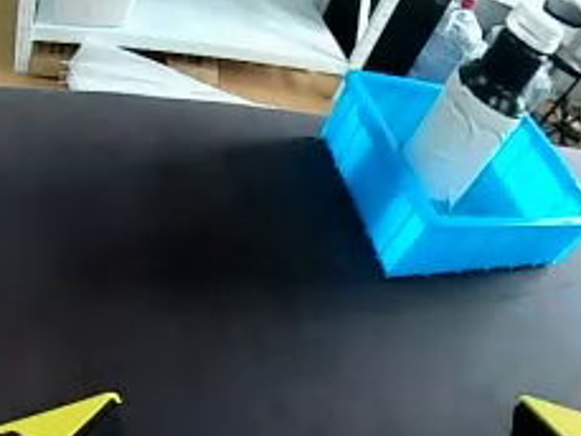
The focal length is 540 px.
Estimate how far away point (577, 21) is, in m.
2.180
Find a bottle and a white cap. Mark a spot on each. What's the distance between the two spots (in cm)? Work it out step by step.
Bottle: pixel (475, 115), depth ≈ 37.6 cm
White cap: pixel (526, 21), depth ≈ 34.3 cm
Gap in the image plane ≈ 7.2 cm
Depth gap = 37.6 - 34.3 = 3.3 cm
Total distance = √(gap in the image plane² + depth gap²) = √(7.2² + 3.3²) = 7.9 cm
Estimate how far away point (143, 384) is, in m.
0.268
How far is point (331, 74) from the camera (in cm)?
200.4
